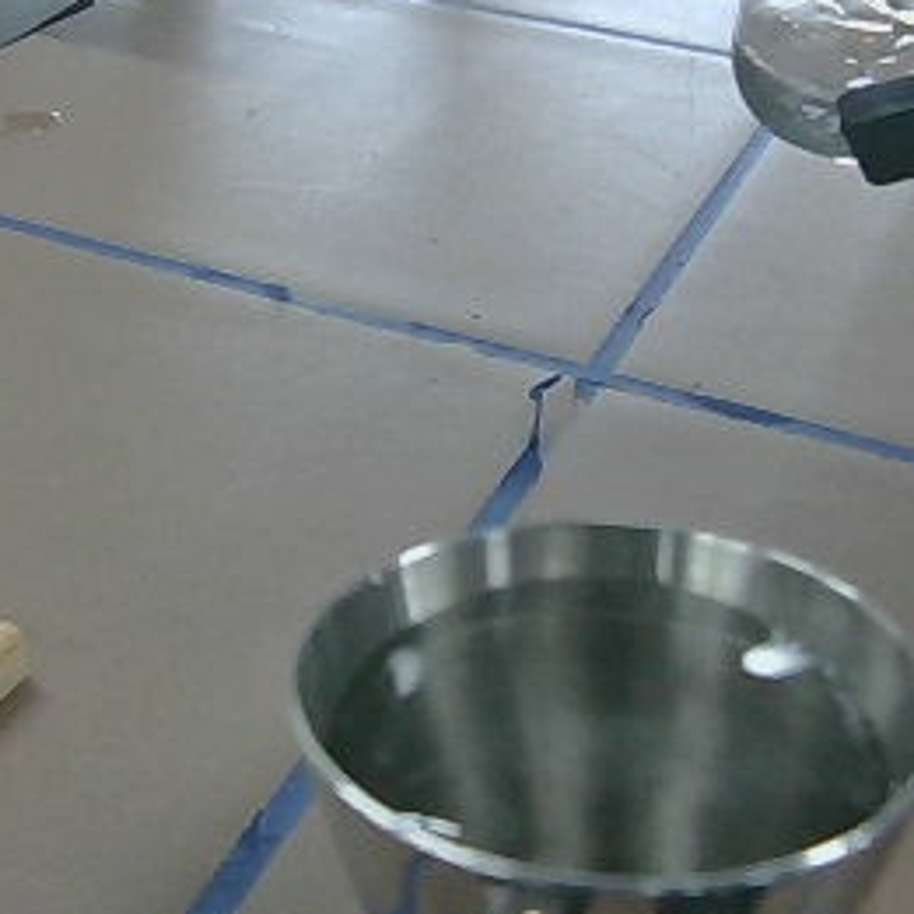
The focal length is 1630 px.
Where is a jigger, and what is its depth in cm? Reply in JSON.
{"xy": [618, 754], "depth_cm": 14.0}
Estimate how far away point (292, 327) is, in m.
0.636
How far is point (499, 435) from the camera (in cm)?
57.6
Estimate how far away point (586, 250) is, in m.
0.717
